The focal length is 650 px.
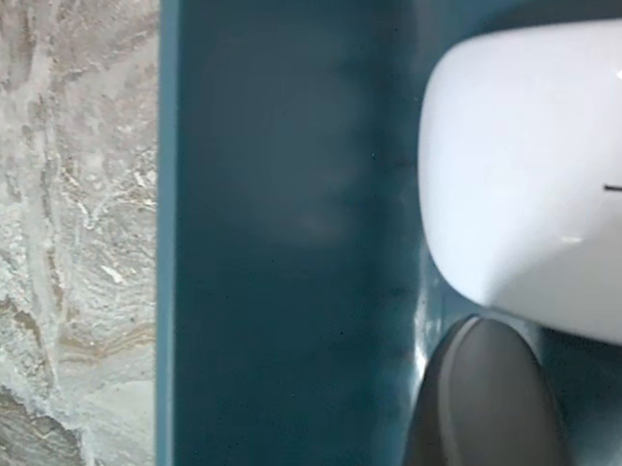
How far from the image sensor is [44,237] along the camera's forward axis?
297 mm

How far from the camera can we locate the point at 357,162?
0.150 meters

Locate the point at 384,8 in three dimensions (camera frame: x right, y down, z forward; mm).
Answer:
(17, -48, 145)

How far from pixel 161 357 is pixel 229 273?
0.018m

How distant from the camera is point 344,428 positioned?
0.536 feet

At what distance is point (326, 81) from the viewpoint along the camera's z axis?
141 mm

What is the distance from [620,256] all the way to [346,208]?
0.065 metres

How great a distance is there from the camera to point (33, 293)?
1.014 feet

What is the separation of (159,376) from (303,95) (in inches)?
2.25

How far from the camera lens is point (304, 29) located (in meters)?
0.135

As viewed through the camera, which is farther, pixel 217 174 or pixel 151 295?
pixel 151 295

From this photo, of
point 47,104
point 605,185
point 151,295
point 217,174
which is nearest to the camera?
point 605,185

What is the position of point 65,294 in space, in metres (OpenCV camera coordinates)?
(-0.090, 0.020, 0.292)

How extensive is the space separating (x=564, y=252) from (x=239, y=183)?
64 mm

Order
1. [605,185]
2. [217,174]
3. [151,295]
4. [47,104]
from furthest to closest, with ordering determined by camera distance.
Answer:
[47,104] > [151,295] > [217,174] > [605,185]

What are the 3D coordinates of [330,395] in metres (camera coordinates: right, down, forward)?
(0.006, 0.035, 0.159)

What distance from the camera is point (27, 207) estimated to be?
0.303 meters

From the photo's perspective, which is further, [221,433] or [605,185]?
[221,433]

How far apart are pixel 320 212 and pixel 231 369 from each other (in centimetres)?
3.4

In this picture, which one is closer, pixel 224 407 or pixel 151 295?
pixel 224 407

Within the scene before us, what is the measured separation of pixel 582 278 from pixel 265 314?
0.216 ft

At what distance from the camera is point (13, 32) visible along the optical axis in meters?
0.291

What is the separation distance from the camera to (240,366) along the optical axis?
14.3 centimetres
